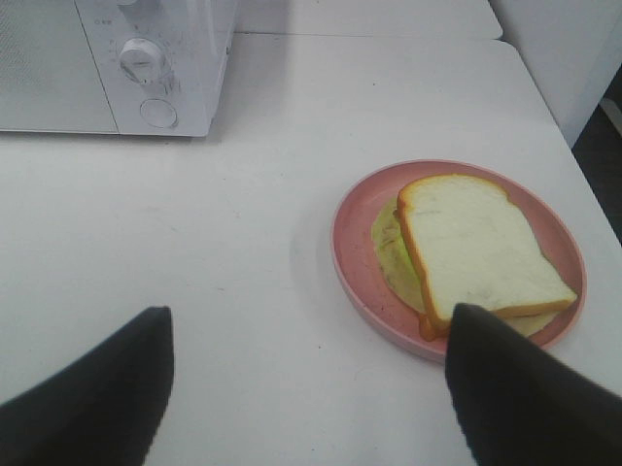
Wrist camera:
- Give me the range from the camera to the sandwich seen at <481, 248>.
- 38.2 centimetres
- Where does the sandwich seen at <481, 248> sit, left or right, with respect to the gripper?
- right
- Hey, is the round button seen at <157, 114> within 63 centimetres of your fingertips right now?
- yep
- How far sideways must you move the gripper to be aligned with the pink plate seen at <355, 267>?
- 4.4 centimetres to the right
